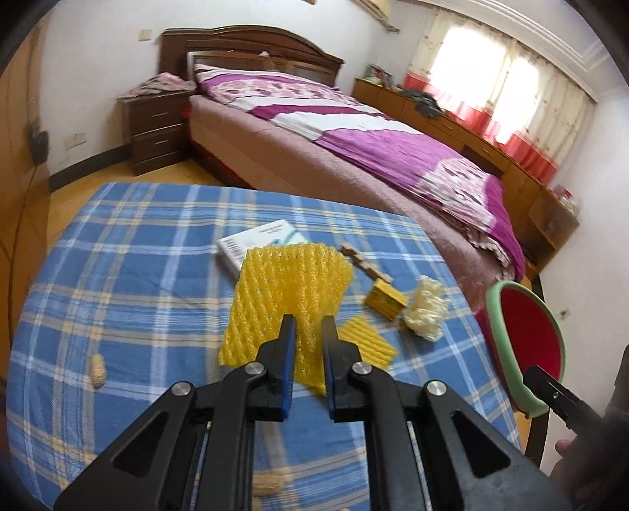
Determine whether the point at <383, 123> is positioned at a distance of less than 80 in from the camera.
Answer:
Yep.
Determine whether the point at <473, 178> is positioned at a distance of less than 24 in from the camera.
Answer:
Nope.
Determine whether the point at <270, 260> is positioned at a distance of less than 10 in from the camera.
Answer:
Yep.
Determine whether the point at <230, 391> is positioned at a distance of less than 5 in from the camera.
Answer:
Yep.
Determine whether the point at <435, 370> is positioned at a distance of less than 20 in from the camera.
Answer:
Yep.
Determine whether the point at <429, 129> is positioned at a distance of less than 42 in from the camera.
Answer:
Nope.
